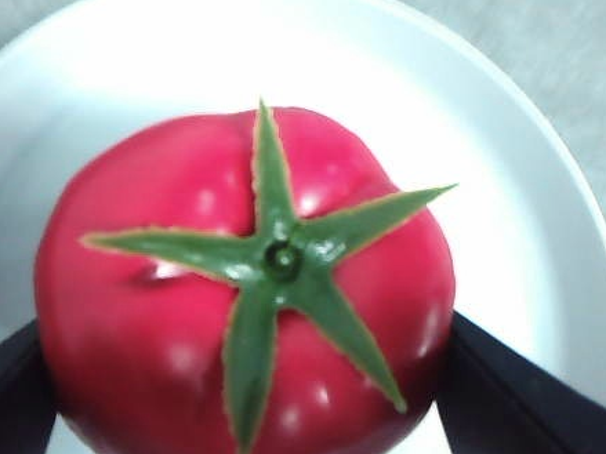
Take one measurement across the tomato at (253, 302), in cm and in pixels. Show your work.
Actual span ~ 7.7 cm
Edge pixels: (39, 316), (452, 290)
Span in the image = sqrt((452 - 39)**2 + (316 - 290)**2) = 414 px
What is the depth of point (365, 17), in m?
0.191
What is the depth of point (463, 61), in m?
0.190
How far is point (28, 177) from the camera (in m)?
0.165
